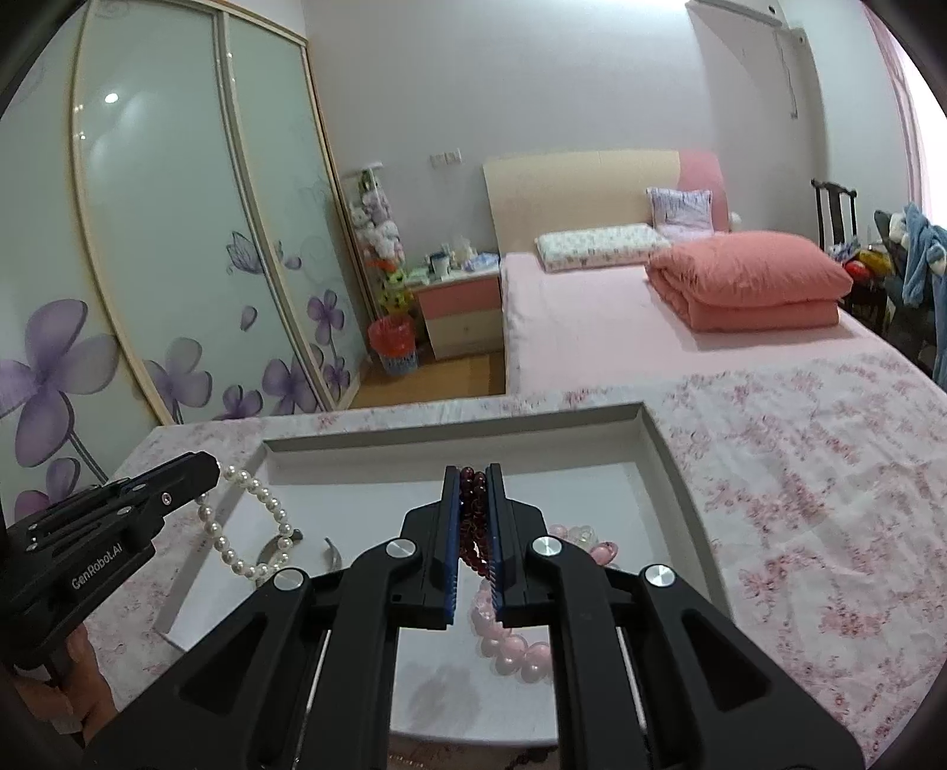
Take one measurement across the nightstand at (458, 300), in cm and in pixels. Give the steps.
Physical span ≈ 46.2 cm
Edge pixels: (454, 272), (466, 354)
Span in pixels = √((466 − 454)² + (354 − 272)²) = 83 px
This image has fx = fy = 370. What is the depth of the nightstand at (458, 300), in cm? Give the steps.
Distance = focal length × physical span / span in pixels = 370 × 46.2 / 83 = 206.0 cm
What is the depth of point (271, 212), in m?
1.31
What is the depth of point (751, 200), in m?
1.67
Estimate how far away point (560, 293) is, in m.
1.40
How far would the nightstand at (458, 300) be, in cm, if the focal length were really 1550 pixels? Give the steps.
Distance = focal length × physical span / span in pixels = 1550 × 46.2 / 83 = 862.8 cm
